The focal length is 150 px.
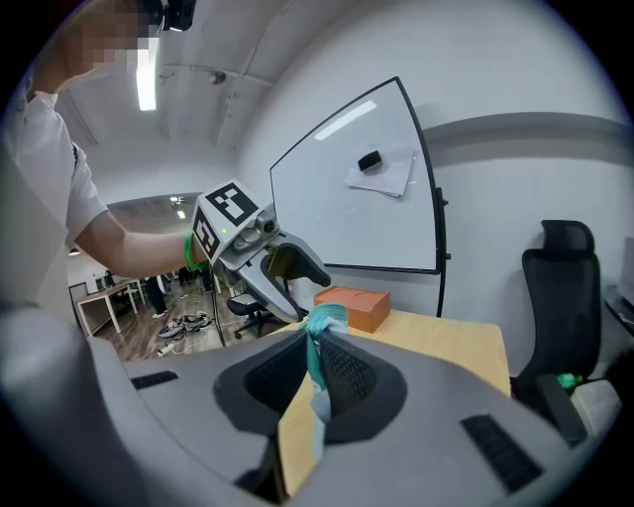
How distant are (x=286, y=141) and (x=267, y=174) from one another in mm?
481

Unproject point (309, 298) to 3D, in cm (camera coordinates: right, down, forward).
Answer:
(-7.8, 46.8, 163.1)

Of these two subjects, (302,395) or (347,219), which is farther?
(347,219)

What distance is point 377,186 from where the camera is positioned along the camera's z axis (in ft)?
1.95

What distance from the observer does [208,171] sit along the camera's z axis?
2080mm

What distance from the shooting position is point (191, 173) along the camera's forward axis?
1891 millimetres

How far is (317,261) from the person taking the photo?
202mm

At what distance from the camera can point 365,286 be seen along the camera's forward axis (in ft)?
3.50

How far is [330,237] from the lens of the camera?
86.1cm

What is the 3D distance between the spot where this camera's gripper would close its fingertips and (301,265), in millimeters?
109

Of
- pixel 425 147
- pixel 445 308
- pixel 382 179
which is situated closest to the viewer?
pixel 425 147

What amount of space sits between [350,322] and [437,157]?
2.980 feet

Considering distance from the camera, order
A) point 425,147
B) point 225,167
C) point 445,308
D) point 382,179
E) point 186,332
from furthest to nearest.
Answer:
point 225,167, point 186,332, point 445,308, point 382,179, point 425,147

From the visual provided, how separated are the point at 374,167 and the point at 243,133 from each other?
271.2 cm

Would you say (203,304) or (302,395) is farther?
(203,304)

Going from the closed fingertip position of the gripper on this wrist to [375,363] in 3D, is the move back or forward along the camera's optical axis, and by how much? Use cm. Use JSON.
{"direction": "back", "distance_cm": 4.9}

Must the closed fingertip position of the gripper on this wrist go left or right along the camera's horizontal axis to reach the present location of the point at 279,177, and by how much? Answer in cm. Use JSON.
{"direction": "left", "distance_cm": 29.4}

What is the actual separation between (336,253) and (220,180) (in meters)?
2.67

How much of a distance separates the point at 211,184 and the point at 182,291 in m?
2.83

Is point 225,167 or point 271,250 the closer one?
point 271,250

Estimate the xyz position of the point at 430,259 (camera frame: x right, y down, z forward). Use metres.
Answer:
(0.447, 0.012, 0.502)

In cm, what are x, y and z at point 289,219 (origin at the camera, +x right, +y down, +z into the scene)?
(-20.8, -29.1, 112.5)

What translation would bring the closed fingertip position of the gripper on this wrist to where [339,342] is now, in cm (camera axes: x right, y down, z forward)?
(2.2, 0.2, -1.8)

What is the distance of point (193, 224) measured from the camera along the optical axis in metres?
0.15

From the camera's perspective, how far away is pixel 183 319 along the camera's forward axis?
5.319 feet

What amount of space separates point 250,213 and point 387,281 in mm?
970

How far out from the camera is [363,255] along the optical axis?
28.71 inches
